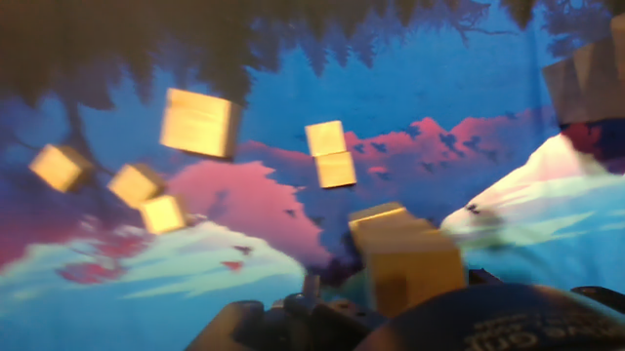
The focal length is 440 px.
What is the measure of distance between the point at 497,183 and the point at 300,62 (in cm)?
22.4

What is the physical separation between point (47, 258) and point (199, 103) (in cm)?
23.4

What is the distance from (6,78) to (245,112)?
0.234 metres

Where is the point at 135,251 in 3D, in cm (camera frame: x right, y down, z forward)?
(-18.3, 7.4, 44.3)

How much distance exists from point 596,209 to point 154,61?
17.70 inches

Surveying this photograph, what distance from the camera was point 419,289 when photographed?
0.246 metres

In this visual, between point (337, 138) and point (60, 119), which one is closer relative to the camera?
point (337, 138)

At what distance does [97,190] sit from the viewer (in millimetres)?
437

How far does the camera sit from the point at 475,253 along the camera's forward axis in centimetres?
43.8

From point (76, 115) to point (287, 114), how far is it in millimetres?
205

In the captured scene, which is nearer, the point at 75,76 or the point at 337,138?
the point at 337,138

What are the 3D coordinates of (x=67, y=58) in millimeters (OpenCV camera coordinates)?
(-240, -114, 425)

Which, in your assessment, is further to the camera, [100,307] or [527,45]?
[100,307]

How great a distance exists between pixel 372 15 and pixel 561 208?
261 millimetres

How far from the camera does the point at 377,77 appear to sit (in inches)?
16.63

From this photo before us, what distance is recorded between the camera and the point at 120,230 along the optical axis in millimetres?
441

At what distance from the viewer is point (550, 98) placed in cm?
42.1

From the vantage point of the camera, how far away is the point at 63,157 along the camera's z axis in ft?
1.326

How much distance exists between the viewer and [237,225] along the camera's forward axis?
1.439 feet

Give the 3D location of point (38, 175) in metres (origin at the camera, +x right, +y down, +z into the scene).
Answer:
(-0.276, -0.001, 0.436)

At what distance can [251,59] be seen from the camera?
42.3 cm
